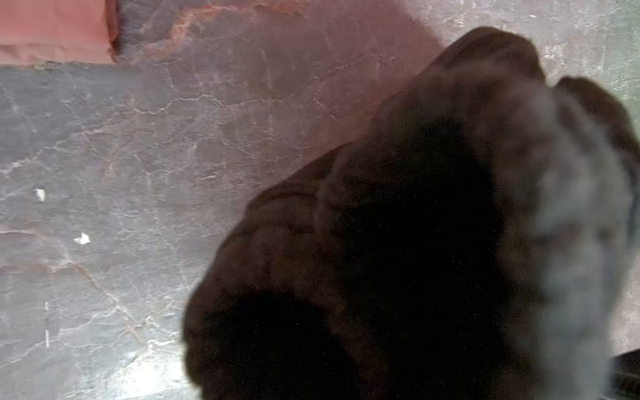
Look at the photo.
Between the point at (x=625, y=298) and the point at (x=83, y=324), the greater distance from the camera belongs to the point at (x=625, y=298).
The point at (x=172, y=270) appears at a camera distance of 0.228 m.
Of the point at (x=142, y=1) and the point at (x=637, y=50), the camera is closer to the point at (x=142, y=1).
Along the camera's viewing axis, the point at (x=284, y=99) is 0.233 m out.
Along the camera's viewing axis, the point at (x=135, y=384) is 0.230 m out.
